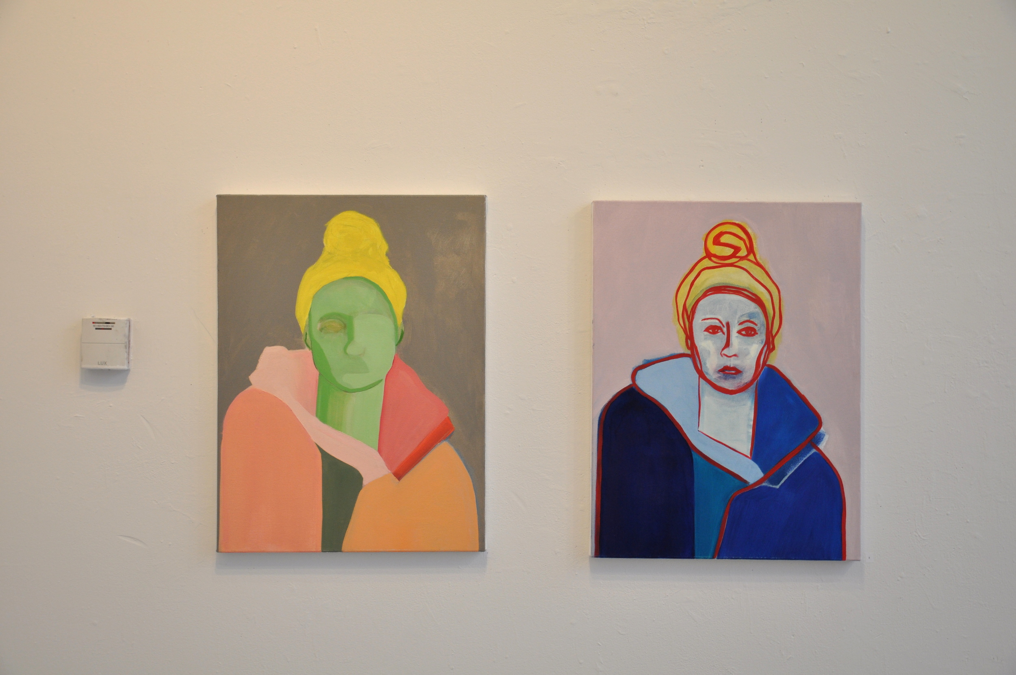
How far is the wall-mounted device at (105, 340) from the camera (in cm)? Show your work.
Edges: (106, 318), (106, 369)
Real size ≈ 8.9 cm
Size in the image = 369 - 318 = 51 px
Focal length ≈ 1180 px
Distance = focal length × real size / size in the image = 1180 × 8.9 / 51 = 205.9 cm
